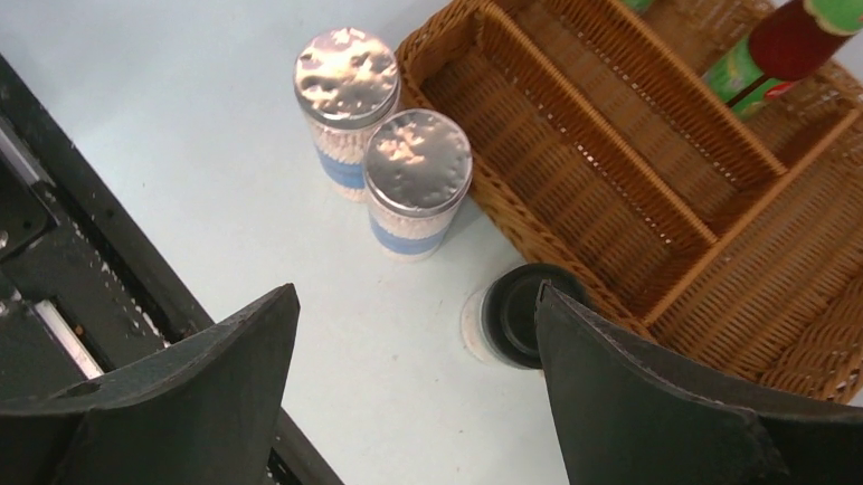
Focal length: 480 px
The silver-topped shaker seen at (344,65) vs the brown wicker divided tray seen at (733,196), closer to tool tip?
The silver-topped shaker.

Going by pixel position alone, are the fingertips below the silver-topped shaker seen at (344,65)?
Yes.

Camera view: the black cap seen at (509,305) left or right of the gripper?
Right.

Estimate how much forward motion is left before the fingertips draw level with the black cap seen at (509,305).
6.5cm.

